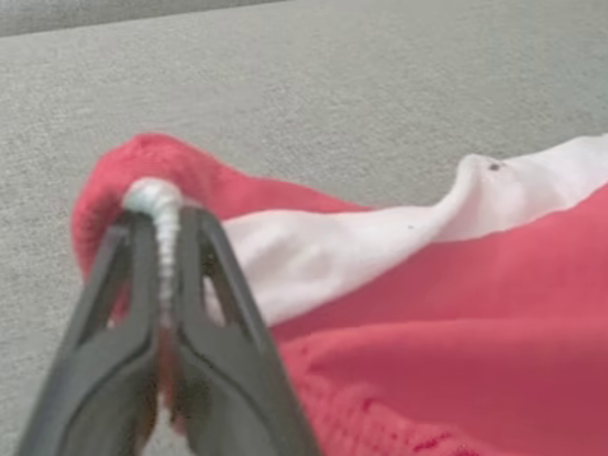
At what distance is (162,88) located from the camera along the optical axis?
0.327 metres

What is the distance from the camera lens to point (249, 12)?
41.2 cm

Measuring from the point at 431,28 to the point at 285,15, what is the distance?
0.079 m

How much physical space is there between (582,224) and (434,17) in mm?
252

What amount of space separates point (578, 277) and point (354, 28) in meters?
0.238

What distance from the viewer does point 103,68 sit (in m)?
0.338

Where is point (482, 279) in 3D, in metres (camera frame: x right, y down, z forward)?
(0.043, 0.012, 0.197)

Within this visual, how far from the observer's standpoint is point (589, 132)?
33.8 centimetres

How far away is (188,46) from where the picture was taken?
0.367 m

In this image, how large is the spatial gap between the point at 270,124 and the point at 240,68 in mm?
55

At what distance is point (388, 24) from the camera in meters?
0.413

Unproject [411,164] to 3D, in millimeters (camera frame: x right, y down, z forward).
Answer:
(41, -25, 301)

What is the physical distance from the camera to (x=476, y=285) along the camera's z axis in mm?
196

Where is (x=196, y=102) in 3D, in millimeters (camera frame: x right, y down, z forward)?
(-47, -55, 319)

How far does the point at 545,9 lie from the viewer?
0.456 meters

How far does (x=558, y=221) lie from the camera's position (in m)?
0.212
